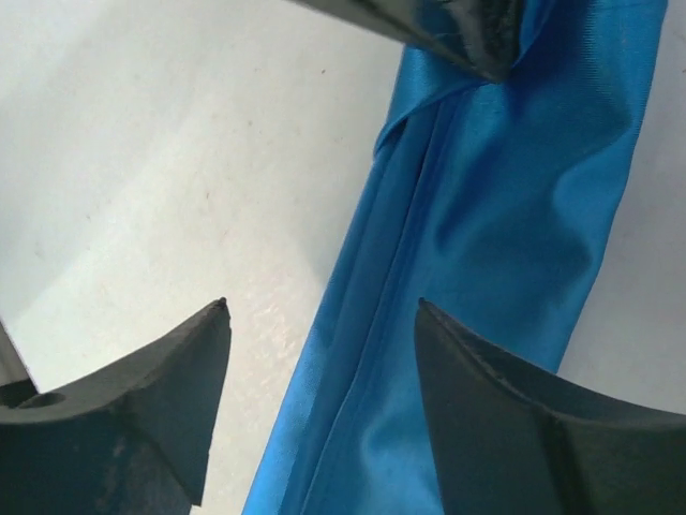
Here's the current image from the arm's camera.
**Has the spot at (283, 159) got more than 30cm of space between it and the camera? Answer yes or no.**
no

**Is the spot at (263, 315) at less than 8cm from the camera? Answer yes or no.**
no

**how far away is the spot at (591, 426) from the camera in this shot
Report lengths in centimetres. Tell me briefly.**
Maybe 5.4cm.

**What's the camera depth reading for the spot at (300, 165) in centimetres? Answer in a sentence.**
That's 18.9cm.

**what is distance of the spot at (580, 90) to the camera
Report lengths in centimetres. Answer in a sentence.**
It's roughly 14.0cm from the lens.

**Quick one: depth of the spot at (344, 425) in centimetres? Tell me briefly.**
17.7cm or so.

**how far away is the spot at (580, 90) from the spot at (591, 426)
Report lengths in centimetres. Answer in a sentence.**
I'd say 11.9cm.

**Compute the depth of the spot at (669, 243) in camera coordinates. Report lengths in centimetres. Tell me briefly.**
Roughly 15.4cm.

